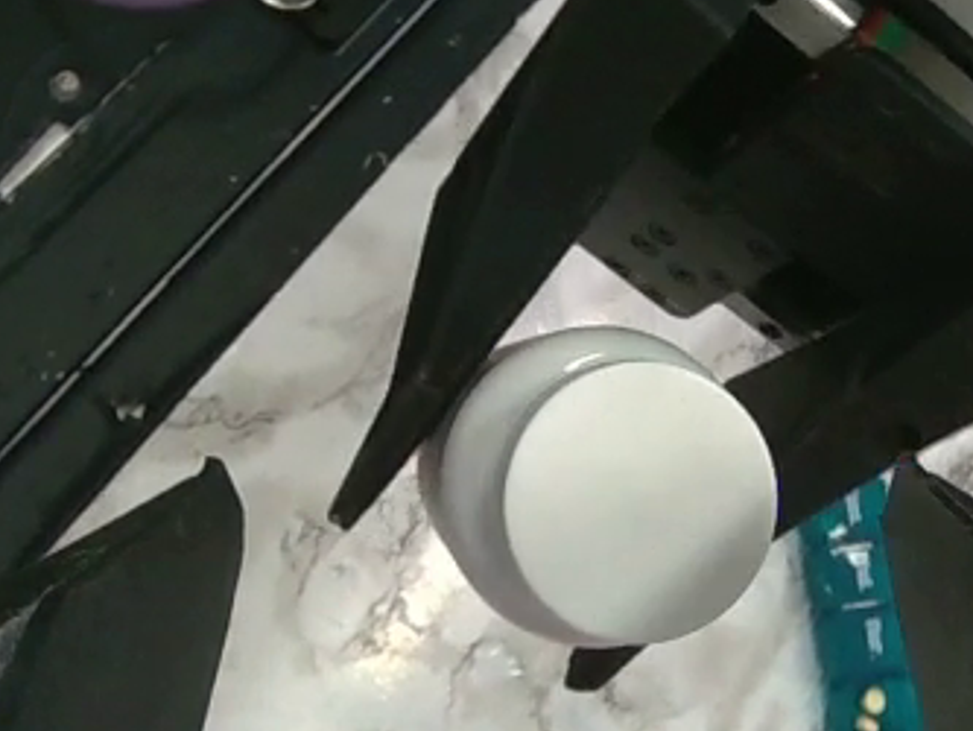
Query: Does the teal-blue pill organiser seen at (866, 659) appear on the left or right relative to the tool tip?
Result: It's right for the teal-blue pill organiser seen at (866, 659).
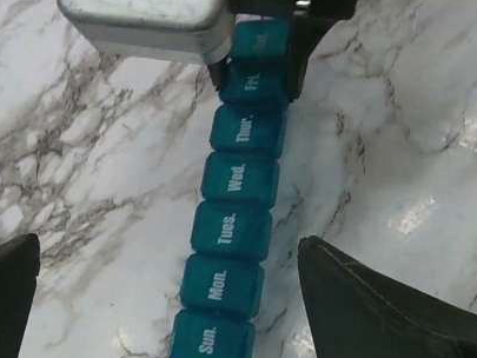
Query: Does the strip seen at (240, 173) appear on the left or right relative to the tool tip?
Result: It's right for the strip seen at (240, 173).
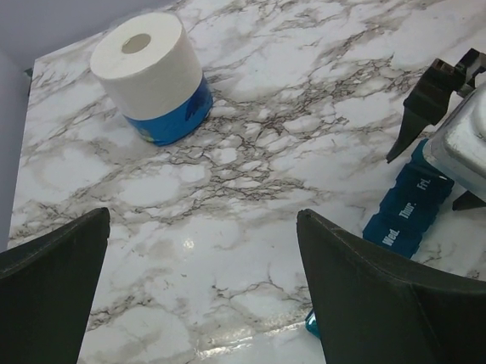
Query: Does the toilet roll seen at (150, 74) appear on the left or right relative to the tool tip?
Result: It's left for the toilet roll seen at (150, 74).
